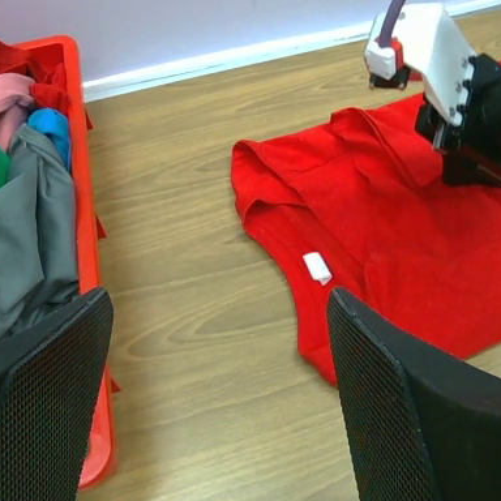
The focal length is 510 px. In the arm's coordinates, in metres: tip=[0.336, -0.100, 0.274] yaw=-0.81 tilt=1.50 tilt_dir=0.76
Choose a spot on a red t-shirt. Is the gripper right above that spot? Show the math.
Red t-shirt: pixel (431, 244)
Spot straight below the gripper: (251, 477)
Error right in the image ≈ 0.158 m
Error up in the image ≈ 0.179 m
Image right, in the arm's axes = (cos(yaw), sin(yaw)) = (cos(-0.81), sin(-0.81)) = (0.689, -0.724)
Image up, in the arm's axes = (-sin(yaw), cos(yaw)) = (0.724, 0.689)
Move = error right * image right + error up * image up = 0.158 * (0.689, -0.724) + 0.179 * (0.724, 0.689) = (0.238, 0.009) m
Target = tip + move = (0.336, -0.100) + (0.238, 0.009) = (0.574, -0.091) m
Distance to move = sqrt(0.238^2 + 0.009^2) = 0.238 m
Lined up (within 0.02 m)? 0.238 >= 0.02, so no
